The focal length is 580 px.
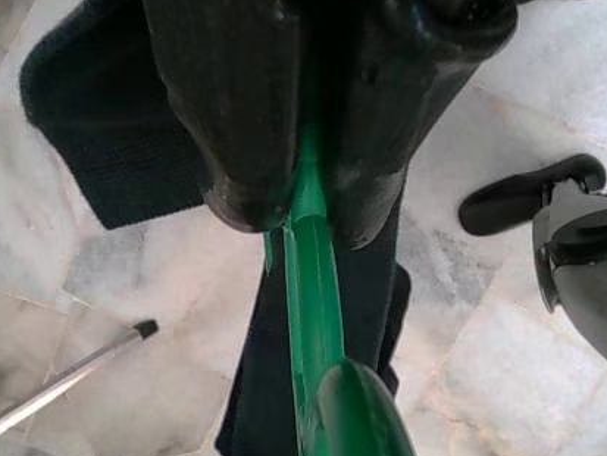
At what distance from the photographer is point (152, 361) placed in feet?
3.195

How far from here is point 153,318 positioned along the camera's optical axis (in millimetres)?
952

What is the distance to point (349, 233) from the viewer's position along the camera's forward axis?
0.294ft

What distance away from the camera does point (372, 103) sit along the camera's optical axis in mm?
64

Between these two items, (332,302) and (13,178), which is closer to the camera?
(332,302)

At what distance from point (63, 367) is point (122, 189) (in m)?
0.986

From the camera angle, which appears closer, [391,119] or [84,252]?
[391,119]

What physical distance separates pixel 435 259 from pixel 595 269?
45.4cm

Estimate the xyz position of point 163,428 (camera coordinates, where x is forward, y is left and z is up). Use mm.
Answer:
(1010, 249, -360)

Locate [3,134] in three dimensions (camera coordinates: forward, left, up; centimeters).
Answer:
(90.0, 47.2, 14.7)

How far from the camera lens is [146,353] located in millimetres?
971

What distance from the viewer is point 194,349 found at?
3.148 feet

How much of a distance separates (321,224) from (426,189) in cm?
77.7

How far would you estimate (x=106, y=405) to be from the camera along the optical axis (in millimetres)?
1009

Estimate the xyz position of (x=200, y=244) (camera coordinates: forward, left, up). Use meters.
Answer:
(0.906, 0.161, -0.028)

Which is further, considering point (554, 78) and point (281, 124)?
point (554, 78)

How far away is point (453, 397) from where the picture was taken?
36.68 inches

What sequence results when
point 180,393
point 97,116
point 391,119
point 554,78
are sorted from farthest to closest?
point 180,393, point 554,78, point 97,116, point 391,119

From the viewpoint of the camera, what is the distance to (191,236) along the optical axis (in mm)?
905

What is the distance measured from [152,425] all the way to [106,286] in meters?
0.271

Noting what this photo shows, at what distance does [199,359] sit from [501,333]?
19.07 inches

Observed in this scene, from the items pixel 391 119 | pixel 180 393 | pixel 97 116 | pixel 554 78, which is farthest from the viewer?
pixel 180 393

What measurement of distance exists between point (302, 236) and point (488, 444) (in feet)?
3.245
